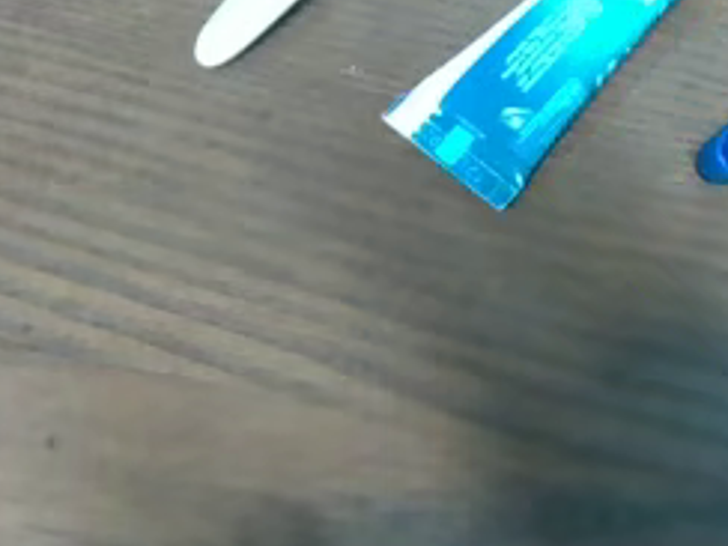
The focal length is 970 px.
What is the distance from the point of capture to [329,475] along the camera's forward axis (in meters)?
0.182

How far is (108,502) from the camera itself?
0.183 meters

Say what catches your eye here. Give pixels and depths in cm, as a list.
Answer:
- dark wooden table (25, 252): 21.1 cm
- teal toothpaste tube (607, 7): 21.5 cm

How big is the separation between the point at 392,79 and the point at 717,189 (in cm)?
7.8

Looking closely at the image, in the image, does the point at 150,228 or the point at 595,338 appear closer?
the point at 595,338

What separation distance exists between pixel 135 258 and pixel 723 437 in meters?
0.123

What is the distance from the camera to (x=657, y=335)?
19.0 cm

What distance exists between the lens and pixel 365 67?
22.9cm

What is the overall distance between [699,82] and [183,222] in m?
0.120

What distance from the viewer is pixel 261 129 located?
22.2 cm

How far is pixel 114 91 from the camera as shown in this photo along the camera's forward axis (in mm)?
230

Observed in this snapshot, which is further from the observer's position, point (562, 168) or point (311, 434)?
point (562, 168)

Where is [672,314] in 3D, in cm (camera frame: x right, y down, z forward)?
(6.3, 0.8, 19.2)

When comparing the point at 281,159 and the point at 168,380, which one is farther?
the point at 281,159

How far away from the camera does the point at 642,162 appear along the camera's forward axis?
21.1 cm

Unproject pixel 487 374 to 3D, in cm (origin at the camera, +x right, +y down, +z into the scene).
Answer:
(2.5, 2.0, 18.9)

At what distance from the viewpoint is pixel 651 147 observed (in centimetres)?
21.3

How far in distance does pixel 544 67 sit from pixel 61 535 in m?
0.134
